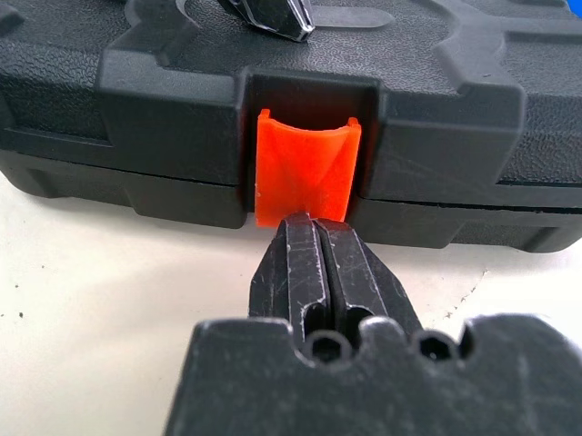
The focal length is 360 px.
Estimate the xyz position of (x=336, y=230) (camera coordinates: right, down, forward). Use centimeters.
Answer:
(1.1, 0.4, 9.0)

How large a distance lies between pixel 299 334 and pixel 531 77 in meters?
0.101

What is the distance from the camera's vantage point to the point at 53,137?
10.5 centimetres

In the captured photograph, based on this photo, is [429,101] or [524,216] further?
[524,216]

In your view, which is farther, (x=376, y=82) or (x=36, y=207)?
(x=36, y=207)

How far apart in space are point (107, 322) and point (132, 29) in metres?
0.089

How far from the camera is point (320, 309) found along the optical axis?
0.062m

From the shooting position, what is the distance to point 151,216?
0.128 metres

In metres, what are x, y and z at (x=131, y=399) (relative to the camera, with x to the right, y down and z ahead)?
(-0.043, 0.050, 0.095)

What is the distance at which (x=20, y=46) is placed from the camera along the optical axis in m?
0.098

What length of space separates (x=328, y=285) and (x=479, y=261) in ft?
0.291

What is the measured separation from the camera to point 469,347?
4.7cm

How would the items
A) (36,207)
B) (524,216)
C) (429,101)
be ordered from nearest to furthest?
(429,101) → (524,216) → (36,207)

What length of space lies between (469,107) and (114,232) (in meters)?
0.121

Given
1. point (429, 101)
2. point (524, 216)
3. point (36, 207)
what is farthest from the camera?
point (36, 207)

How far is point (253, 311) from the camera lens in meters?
0.065

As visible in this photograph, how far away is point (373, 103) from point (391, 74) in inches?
0.52

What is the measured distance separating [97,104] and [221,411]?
3.51 inches

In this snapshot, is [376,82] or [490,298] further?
[490,298]

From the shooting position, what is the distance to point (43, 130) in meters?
0.106

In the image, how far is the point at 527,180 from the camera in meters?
0.105

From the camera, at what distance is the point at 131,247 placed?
0.126 metres

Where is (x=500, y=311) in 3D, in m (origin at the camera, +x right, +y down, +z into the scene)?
(0.070, 0.032, 0.120)
